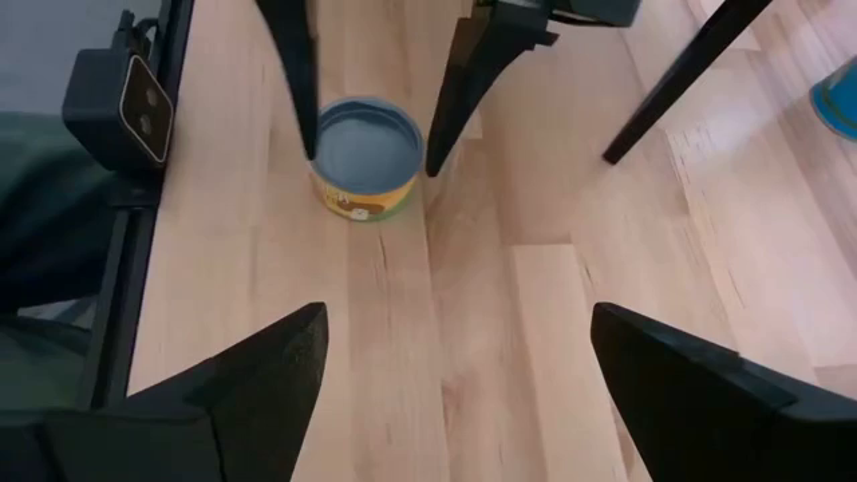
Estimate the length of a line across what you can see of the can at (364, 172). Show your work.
True size: about 6.9 cm
Endpoints: (356, 220), (377, 97)
Size in pixels = sqrt((377 - 356)^2 + (220 - 97)^2) = 125 px
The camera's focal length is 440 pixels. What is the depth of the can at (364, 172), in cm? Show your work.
Depth = focal length * true size / size in pixels = 440 * 6.9 / 125 = 24.3 cm
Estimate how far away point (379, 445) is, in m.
0.209
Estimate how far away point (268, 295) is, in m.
0.229
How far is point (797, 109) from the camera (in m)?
0.361
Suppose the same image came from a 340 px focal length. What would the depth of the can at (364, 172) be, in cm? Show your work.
Depth = focal length * true size / size in pixels = 340 * 6.9 / 125 = 18.8 cm
